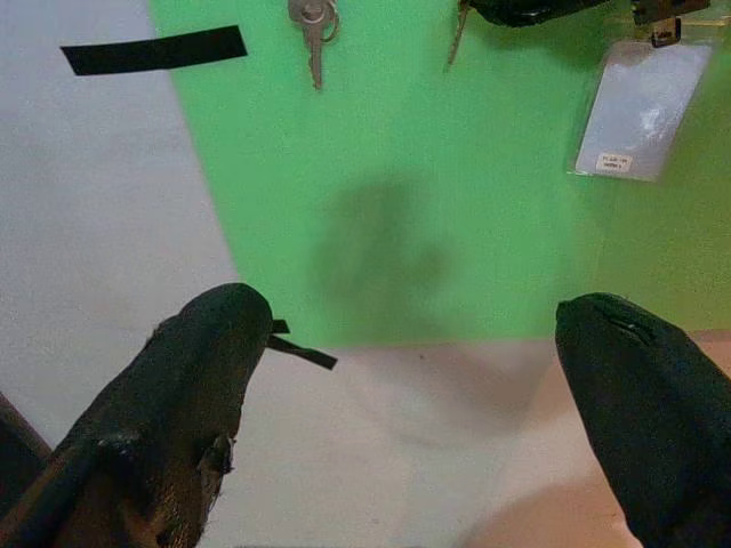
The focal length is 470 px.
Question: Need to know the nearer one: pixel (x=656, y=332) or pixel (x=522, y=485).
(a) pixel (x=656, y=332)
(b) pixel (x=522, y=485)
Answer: a

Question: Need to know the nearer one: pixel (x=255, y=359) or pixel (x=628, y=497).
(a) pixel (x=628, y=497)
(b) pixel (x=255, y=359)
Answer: a

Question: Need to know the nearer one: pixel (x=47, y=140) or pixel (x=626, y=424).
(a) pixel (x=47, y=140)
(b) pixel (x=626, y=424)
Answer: b

